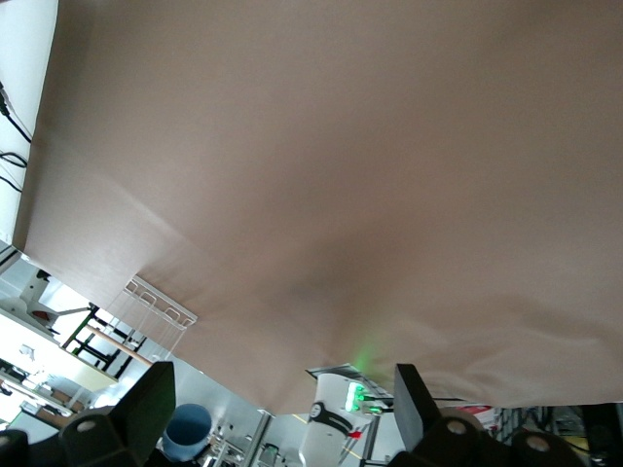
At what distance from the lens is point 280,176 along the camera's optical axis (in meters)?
0.64

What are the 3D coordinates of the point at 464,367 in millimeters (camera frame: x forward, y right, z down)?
(854, 344, 302)

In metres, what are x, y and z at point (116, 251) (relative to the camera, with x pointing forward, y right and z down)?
(1.053, -0.556, 0.046)

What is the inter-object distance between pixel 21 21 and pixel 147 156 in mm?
268

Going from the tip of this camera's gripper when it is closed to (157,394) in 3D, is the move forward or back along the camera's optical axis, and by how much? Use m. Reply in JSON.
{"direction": "back", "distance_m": 0.031}

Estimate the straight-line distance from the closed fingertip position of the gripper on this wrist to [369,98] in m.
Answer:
0.41

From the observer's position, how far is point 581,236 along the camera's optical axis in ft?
1.71

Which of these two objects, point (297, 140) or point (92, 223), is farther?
point (92, 223)

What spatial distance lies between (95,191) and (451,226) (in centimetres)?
78.1

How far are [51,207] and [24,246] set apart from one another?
40.1 cm

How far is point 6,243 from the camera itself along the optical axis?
1303 mm

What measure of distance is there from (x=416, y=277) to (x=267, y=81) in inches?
16.81

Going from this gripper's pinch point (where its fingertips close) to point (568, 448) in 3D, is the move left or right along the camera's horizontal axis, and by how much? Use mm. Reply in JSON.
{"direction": "right", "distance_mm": 74}

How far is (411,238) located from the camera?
0.64m

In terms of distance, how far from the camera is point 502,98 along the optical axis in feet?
1.42

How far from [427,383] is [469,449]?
968mm

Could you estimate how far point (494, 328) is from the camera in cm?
72.6

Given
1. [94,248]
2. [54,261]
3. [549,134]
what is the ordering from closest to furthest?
1. [549,134]
2. [94,248]
3. [54,261]

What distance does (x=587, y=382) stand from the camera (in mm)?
744

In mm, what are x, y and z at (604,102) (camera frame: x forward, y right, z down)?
(402, 312, -143)

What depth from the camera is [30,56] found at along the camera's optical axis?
2.114ft

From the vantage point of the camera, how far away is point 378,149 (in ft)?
1.76

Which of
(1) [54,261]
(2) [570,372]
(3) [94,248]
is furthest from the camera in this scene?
(1) [54,261]

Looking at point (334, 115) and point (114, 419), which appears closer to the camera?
point (114, 419)

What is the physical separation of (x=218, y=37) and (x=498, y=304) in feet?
2.06

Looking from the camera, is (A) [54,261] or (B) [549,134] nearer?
(B) [549,134]

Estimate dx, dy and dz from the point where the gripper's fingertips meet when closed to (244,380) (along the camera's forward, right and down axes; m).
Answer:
(1.288, -0.256, 0.505)
